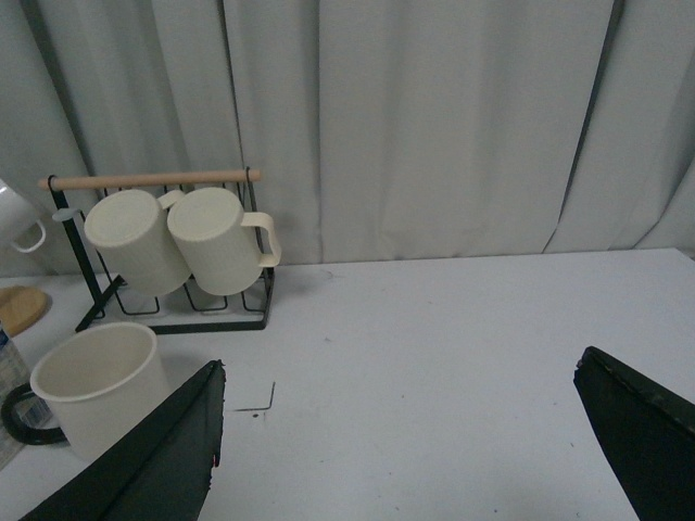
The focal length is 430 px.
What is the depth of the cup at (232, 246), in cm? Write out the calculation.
True size ≈ 11.6 cm
Opposite edges: (201, 189), (252, 283)
Size in pixels = √((252 − 201)² + (283 − 189)²) = 107 px
Distance from the camera = focal length × true size / size in pixels = 430 × 11.6 / 107 = 46.6 cm
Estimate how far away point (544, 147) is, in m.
0.544
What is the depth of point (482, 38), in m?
0.474
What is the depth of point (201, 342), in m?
0.504
